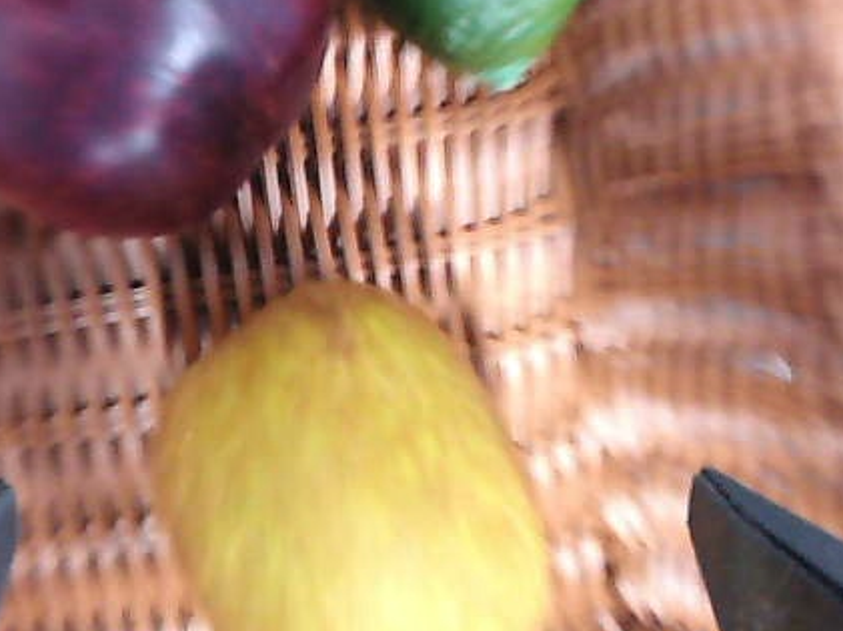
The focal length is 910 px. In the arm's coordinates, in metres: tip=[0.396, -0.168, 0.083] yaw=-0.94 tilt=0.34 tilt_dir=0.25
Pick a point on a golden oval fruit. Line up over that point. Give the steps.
Golden oval fruit: pixel (351, 511)
Spot straight below the gripper: (362, 495)
Gap right in the image ≈ -0.002 m
Gap up in the image ≈ -0.002 m
Image right, in the arm's axes = (cos(yaw), sin(yaw)) = (cos(-0.94), sin(-0.94)) = (0.590, -0.808)
Image up, in the arm's axes = (-sin(yaw), cos(yaw)) = (0.808, 0.590)
Move = gap right × image right + gap up × image up = -0.002 × (0.590, -0.808) + (-0.002) × (0.808, 0.590) = (-0.003, 0.000) m
New position = tip + move = (0.396, -0.168) + (-0.003, 0.000) = (0.393, -0.168) m
Distance to move = √((-0.003)² + 0.000²) = 0.003 m
Lined up before the move (within 0.02 m)? 0.003 < 0.02, so yes
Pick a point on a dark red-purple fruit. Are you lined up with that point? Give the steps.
Dark red-purple fruit: pixel (111, 11)
Spot straight below the gripper: (362, 495)
Gap right in the image ≈ -0.030 m
Gap up in the image ≈ 0.062 m
Image right, in the arm's axes = (cos(yaw), sin(yaw)) = (cos(-0.94), sin(-0.94)) = (0.590, -0.808)
Image up, in the arm's axes = (-sin(yaw), cos(yaw)) = (0.808, 0.590)
Move = gap right × image right + gap up × image up = -0.030 × (0.590, -0.808) + 0.062 × (0.808, 0.590) = (0.032, 0.061) m
New position = tip + move = (0.396, -0.168) + (0.032, 0.061) = (0.428, -0.107) m
Distance to move = √(0.032² + 0.061²) = 0.069 m
Lined up (within 0.02 m)? 0.069 ≥ 0.02, so no
